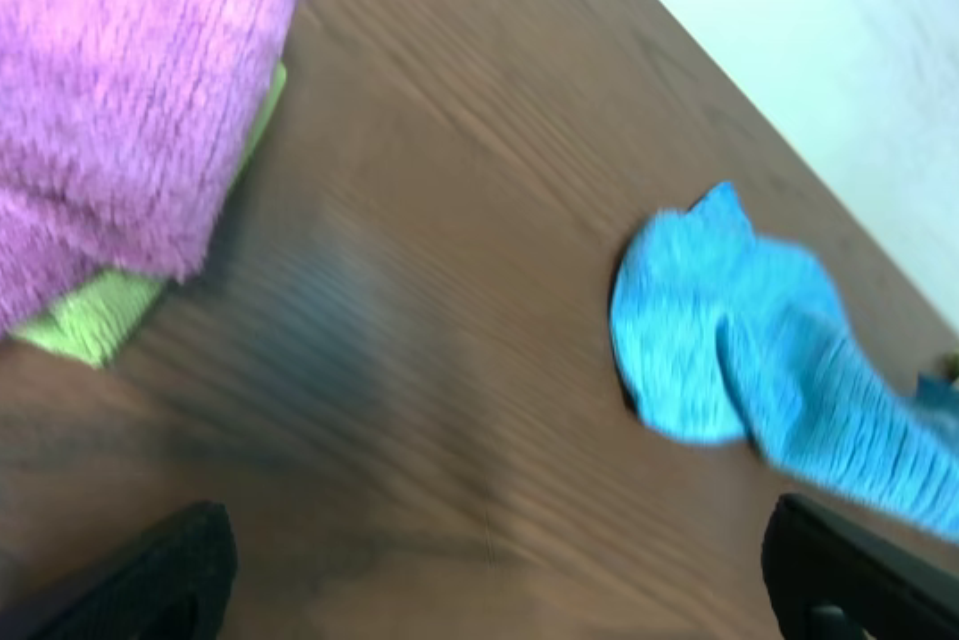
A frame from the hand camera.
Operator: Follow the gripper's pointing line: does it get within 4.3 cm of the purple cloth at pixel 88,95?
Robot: No.
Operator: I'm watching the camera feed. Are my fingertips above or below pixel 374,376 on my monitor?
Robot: Below.
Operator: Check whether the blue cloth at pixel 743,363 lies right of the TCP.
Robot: Yes.
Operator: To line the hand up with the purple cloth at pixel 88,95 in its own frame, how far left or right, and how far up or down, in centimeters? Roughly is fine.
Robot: 8 cm to the left, then 6 cm up.
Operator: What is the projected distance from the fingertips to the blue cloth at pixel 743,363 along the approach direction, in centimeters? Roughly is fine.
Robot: About 22 cm.
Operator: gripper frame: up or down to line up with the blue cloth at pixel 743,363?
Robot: Down.
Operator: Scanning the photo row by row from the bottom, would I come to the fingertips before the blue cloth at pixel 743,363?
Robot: Yes.
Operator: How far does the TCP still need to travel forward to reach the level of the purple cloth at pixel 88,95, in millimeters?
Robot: About 60 mm.
